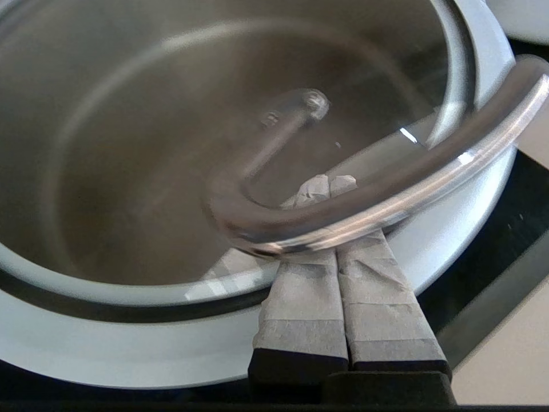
I want to know how far the spot at pixel (135,82) is from the spot at pixel (30,141). [centimeters] Just the number.
=> 10.7
Find the distance between the spot at pixel (80,285) and the spot at pixel (70,196). [centimeters] Just the number.
=> 16.3
Which of the spot at pixel (123,299) and the spot at pixel (30,141) is the camera farther from?
=> spot at pixel (30,141)
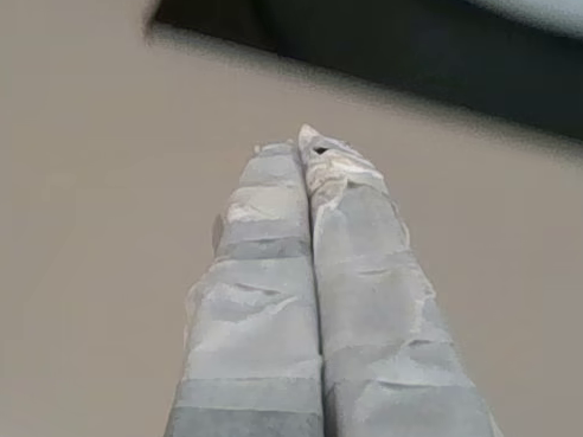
I want to know how far the spot at pixel (422,76) is from the spot at pixel (542,166). [centimeters] Just the number.
=> 5.7
Find the distance between the spot at pixel (459,65) and the spot at pixel (471,5). [centimeters] Just the number.
=> 3.3
Which of the spot at pixel (62,365) and the spot at pixel (422,76) is the camera farther from?
=> spot at pixel (422,76)
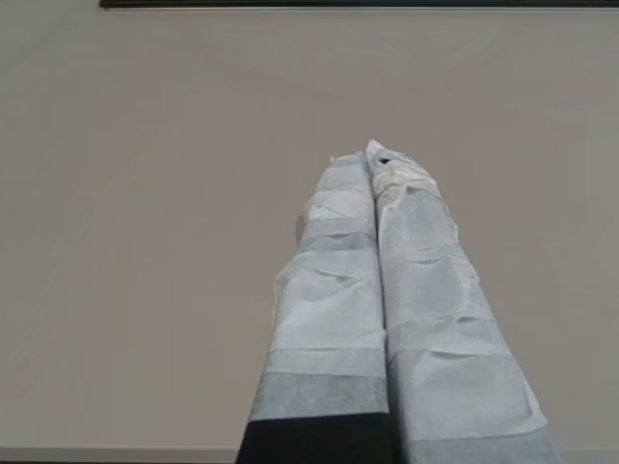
I want to know how far the spot at pixel (503,26) is from the spot at pixel (236,160). [centimeters] Just the number.
=> 16.8
Find the distance between the spot at pixel (488,4) and the spot at pixel (156,420). [centimeters] Just the number.
=> 28.1
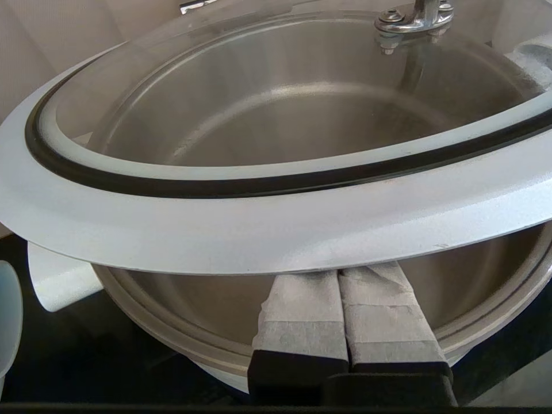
I want to know how far the spot at pixel (6,347) is from the spot at pixel (72,375). [centimeters] Just the number.
=> 6.7
Find the distance between the spot at pixel (491,367) and the spot at pixel (22,387). [centimeters] Just the number.
=> 34.5
